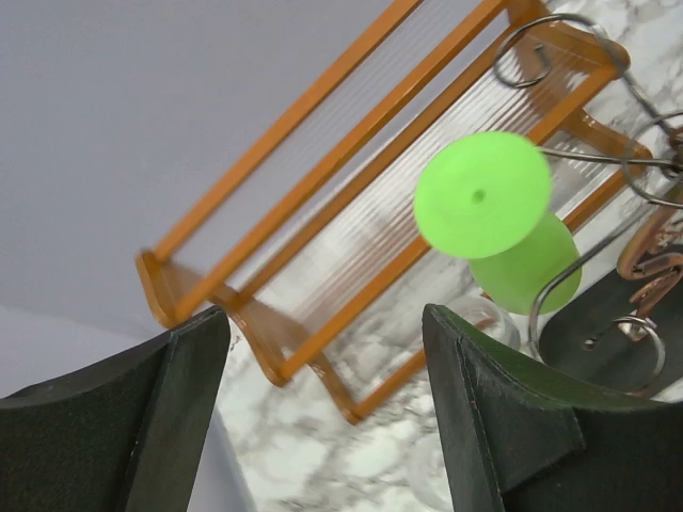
**Question:** Distance from camera to point (x=9, y=206): does it exceed 25 cm?
(A) No (B) Yes
**Answer:** (B) Yes

**Question:** Would point (x=503, y=192) be more than 40 cm from the camera in this shot?
(A) Yes (B) No
**Answer:** (B) No

**Question:** Give the depth of point (x=360, y=212) relative to the camera.
(A) 194.2 cm (B) 116.3 cm (C) 69.7 cm
**Answer:** (C) 69.7 cm

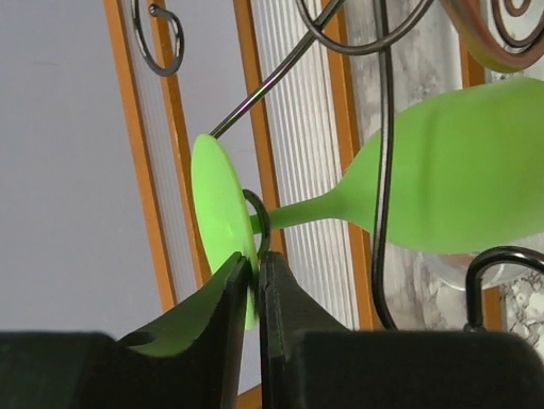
**Question:** Distance from camera to point (x=258, y=74): does it exceed 30 cm?
(A) No (B) Yes
**Answer:** (B) Yes

**Question:** Would point (x=36, y=247) be more than 100 cm from the camera in this shot?
(A) Yes (B) No
**Answer:** (B) No

**Question:** Give the depth of point (x=408, y=163) relative to the camera.
(A) 24.7 cm (B) 38.6 cm (C) 10.2 cm (D) 15.8 cm
**Answer:** (D) 15.8 cm

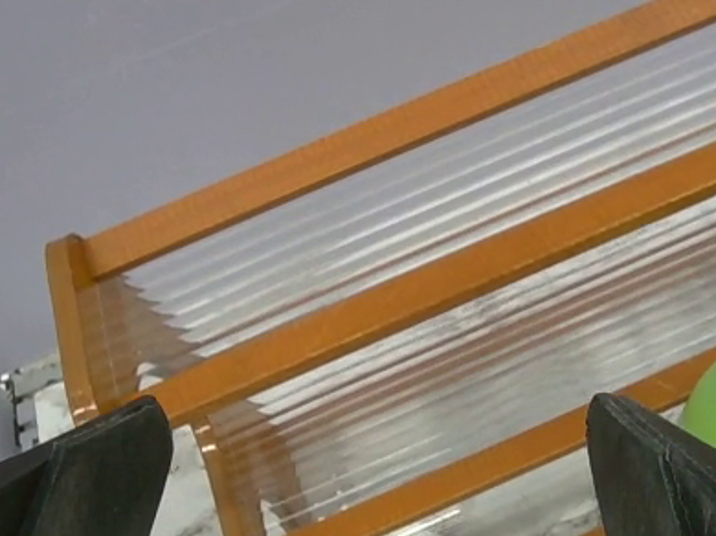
**Question:** Distance from camera to point (x=210, y=259): does it exceed 70 cm?
(A) No (B) Yes
**Answer:** (A) No

**Question:** Would point (x=13, y=138) be more than 90 cm from the camera in this shot?
(A) Yes (B) No
**Answer:** (B) No

**Question:** Give the depth of point (x=465, y=415) relative to the camera.
(A) 144.3 cm (B) 55.8 cm (C) 89.7 cm
**Answer:** (B) 55.8 cm

